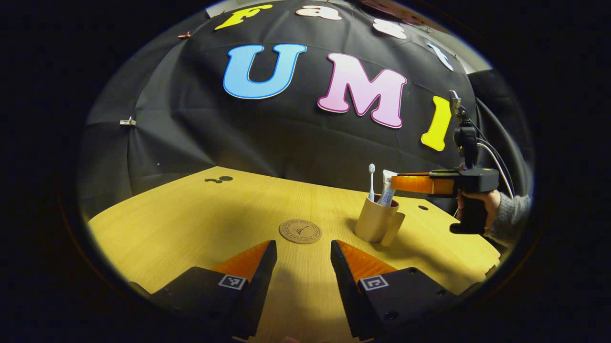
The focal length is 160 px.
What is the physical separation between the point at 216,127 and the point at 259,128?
192mm

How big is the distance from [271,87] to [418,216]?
0.772 m

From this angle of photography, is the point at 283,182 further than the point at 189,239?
Yes

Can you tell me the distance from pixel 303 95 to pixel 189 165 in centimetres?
61.6

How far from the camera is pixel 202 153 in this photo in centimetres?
58.4

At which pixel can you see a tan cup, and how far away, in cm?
[378,224], 29.2 cm

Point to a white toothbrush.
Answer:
(371,180)

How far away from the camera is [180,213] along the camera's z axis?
0.861 ft

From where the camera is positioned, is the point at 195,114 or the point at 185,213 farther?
the point at 195,114

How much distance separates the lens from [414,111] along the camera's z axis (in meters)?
0.465

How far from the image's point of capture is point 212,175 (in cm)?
55.3

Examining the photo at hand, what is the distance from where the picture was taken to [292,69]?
1.387ft

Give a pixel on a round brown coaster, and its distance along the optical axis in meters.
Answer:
(300, 231), 0.317 meters

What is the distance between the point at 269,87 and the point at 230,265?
0.574 meters

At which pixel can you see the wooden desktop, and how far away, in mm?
(200, 218), 274 mm

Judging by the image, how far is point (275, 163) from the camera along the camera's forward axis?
63.1cm

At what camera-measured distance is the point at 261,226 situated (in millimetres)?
314

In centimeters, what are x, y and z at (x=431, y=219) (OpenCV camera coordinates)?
(50.0, 19.0, 42.2)

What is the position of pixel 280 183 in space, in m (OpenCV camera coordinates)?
(-0.094, 0.027, 0.612)

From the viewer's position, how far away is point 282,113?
509 mm

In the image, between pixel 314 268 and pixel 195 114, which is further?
pixel 195 114
